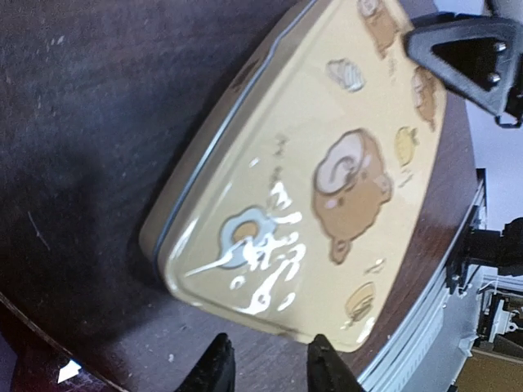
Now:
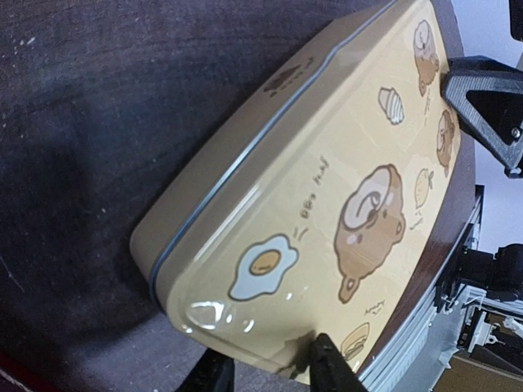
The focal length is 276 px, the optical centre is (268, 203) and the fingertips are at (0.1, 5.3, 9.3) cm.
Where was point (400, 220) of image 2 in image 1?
[384, 180]
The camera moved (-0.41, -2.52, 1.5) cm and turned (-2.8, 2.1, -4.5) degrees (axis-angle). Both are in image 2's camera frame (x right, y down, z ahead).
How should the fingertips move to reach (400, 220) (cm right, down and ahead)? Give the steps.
Same point in image 1: (384, 180)
Lens distortion: too large to triangulate
Depth ≈ 11.1 cm
Right of the camera ≈ 5.7 cm
Down from the camera ≈ 0.7 cm
Offset = (right, down, depth) - fingertips = (5.7, 0.7, 11.1) - (0.1, 5.3, 9.3) = (5.6, -4.6, 1.8) cm
Between the fingers? no
